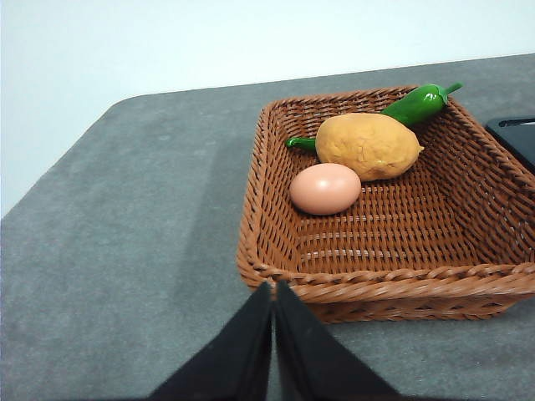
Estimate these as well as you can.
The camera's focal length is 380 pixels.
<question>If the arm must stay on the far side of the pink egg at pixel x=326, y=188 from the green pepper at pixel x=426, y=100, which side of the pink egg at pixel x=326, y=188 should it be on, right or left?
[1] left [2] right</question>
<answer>[1] left</answer>
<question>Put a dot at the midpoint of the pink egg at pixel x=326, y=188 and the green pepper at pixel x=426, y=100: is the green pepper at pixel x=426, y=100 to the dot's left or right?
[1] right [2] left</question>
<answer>[1] right</answer>
